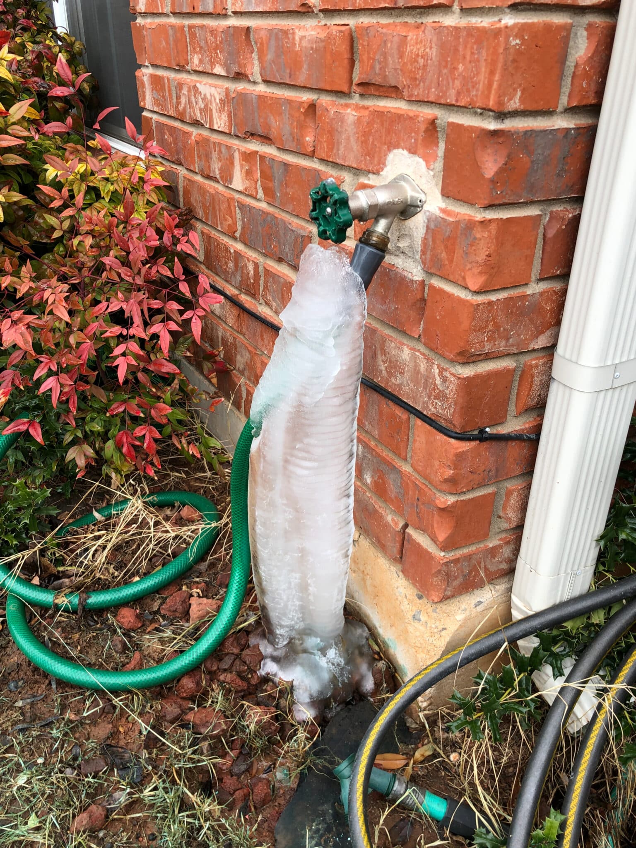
What's the biggest dimension of the ice chunk on ground? [mm] Don't use digits.
Answer:
Four hundred ninety-nine millimetres.
Is the ice chunk on ground small enough across to fit a 200 millimetres opening? Reply YES or NO.
Answer:
YES.
For the ice chunk on ground and the red brick at (466, 63), which is farther from the camera?
Answer:
The ice chunk on ground.
Along its longest axis, how long is the green faucet handle? [mm] Don't use digits.
Answer:
Sixty-two millimetres.
Depth reading at the hose connection to spigot? [mm] Don't use digits.
Answer:
Eight hundred ninety-seven millimetres.
